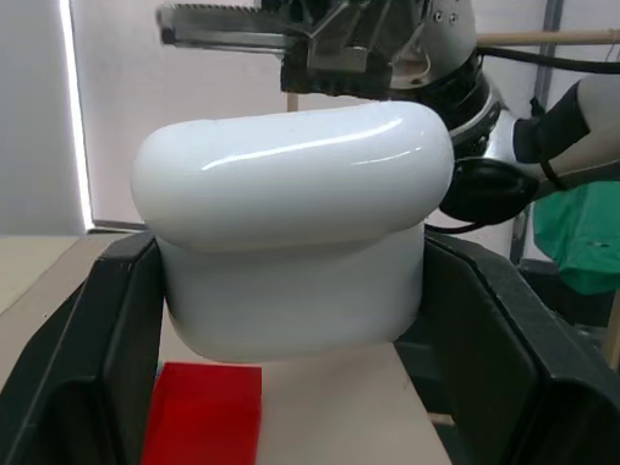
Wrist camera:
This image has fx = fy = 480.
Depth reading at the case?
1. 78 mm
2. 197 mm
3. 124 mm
1

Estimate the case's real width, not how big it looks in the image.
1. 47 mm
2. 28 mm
1

